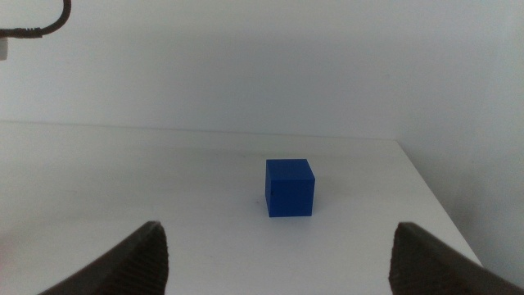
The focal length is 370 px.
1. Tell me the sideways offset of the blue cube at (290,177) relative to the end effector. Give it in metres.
right: 0.026 m
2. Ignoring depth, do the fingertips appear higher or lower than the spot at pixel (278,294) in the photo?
higher
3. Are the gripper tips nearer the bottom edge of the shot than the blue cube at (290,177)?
yes
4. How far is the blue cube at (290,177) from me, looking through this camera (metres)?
0.414 m
